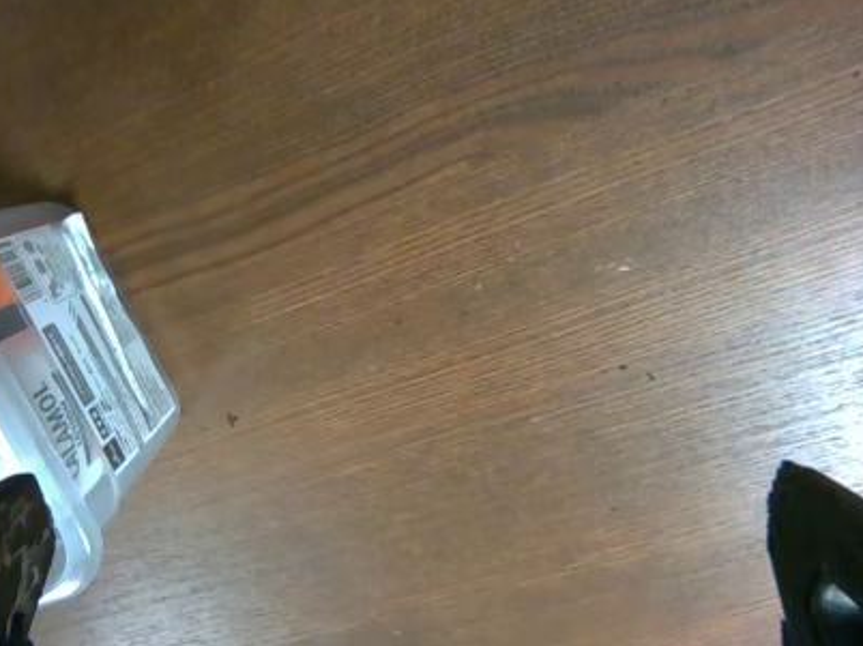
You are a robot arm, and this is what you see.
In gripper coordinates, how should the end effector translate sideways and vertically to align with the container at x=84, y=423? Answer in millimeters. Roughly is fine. left: 101 mm, down: 77 mm
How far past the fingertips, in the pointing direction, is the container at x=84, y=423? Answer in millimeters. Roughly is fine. 118 mm
